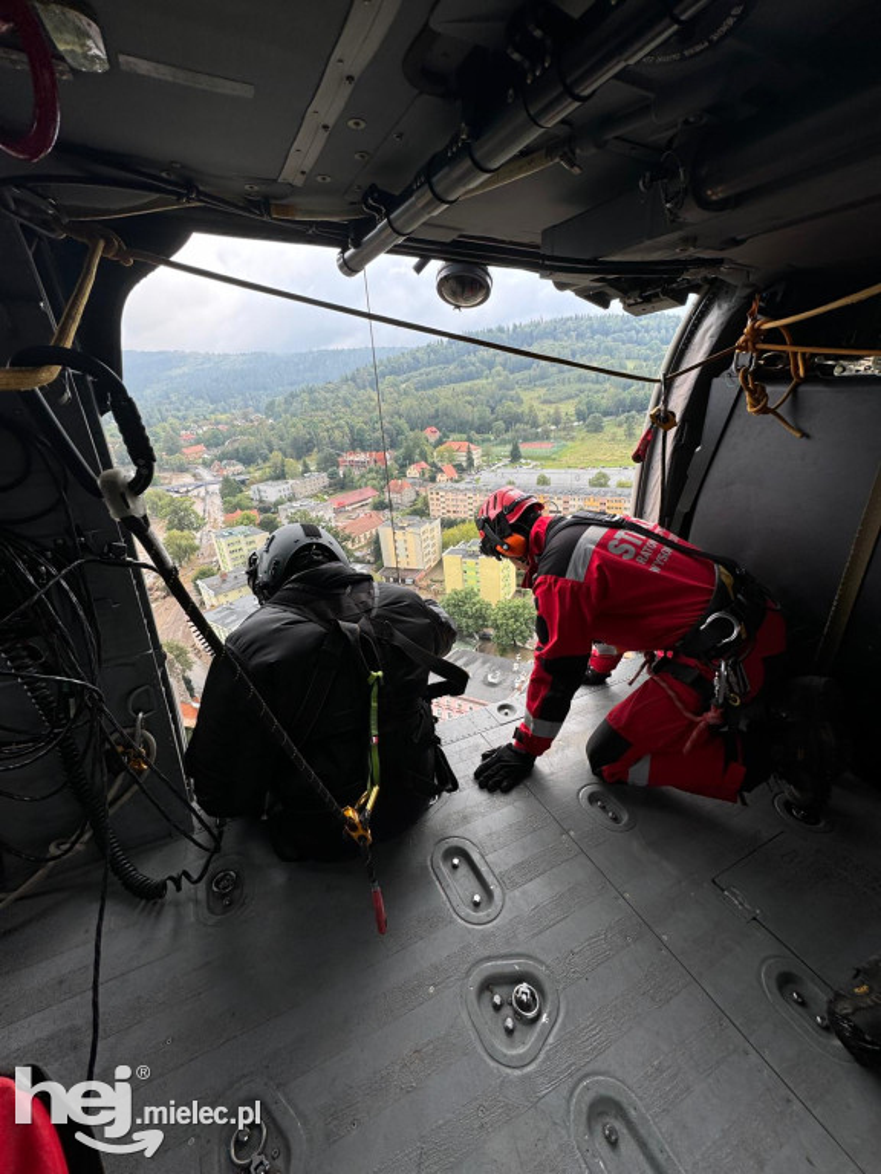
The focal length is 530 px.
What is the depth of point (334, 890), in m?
1.23
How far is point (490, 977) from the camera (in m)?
1.08
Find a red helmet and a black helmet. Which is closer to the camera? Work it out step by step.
Red helmet: at (503, 522), depth ≈ 167.0 cm
Black helmet: at (291, 557), depth ≈ 128.4 cm
Comparison: 128.4 < 167.0
Closer to the camera: black helmet
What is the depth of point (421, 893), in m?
1.22
